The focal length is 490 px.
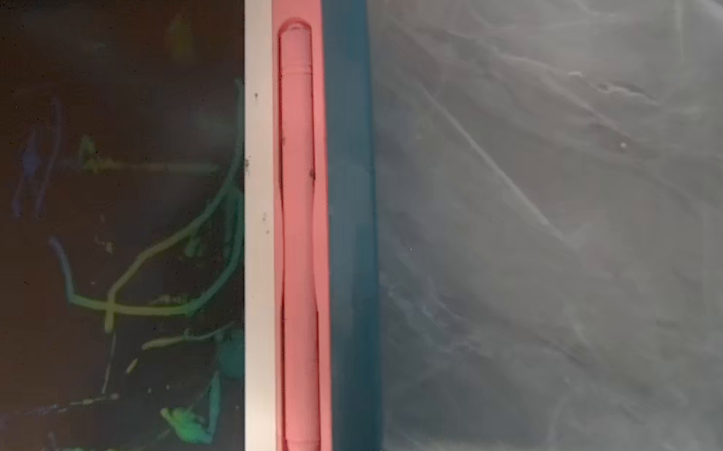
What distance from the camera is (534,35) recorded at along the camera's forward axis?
0.495 ft

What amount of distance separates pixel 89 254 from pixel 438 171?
10.5 cm

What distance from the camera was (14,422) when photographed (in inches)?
5.54

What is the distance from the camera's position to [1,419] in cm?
14.1

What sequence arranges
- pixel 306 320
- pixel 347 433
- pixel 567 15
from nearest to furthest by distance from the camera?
1. pixel 347 433
2. pixel 306 320
3. pixel 567 15

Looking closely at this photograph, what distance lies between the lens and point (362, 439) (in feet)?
0.244

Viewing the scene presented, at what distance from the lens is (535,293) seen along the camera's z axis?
0.144m

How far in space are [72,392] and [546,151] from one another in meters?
0.150

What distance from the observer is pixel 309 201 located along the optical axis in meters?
0.133

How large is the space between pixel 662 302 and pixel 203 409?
0.128 metres

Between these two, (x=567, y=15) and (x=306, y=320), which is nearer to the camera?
(x=306, y=320)

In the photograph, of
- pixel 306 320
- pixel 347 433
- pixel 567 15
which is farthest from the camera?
pixel 567 15

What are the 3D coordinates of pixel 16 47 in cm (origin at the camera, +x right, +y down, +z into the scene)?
(-10.8, -5.2, 15.3)

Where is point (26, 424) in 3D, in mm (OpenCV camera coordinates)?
(-94, 52, 140)

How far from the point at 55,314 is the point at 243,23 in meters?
0.095

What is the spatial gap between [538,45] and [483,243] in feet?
0.196

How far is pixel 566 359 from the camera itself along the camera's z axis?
0.141 metres

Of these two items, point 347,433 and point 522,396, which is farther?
point 522,396

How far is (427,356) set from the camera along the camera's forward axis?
0.483 ft

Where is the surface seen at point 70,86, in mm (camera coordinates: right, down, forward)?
(-89, -40, 148)

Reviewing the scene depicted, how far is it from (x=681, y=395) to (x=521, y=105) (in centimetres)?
8.7

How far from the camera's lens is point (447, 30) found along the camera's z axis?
15.6cm

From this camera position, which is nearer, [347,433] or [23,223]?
[347,433]
